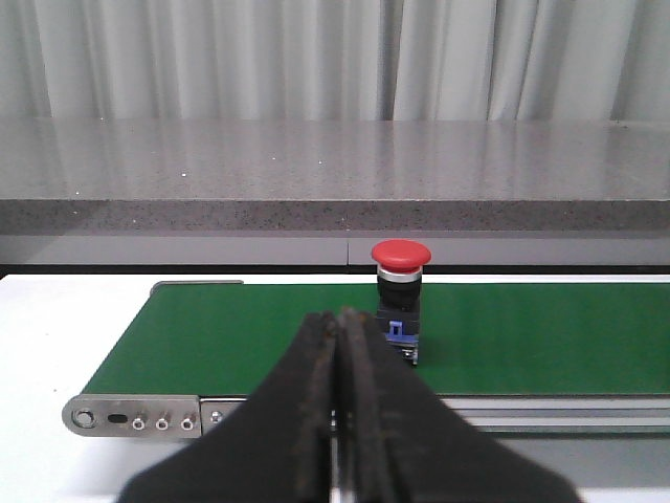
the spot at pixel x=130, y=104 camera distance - 40.3 inches
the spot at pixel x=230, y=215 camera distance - 23.5 inches
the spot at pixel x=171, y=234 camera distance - 24.0 inches
